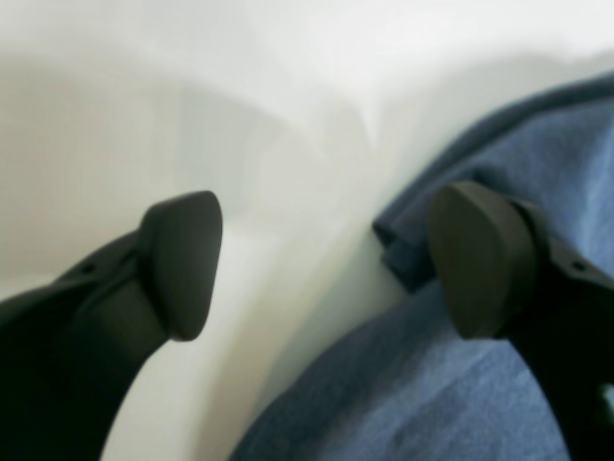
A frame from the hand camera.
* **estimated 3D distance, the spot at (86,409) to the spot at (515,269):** 9 cm
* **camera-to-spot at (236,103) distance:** 14 cm
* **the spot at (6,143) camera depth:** 12 cm
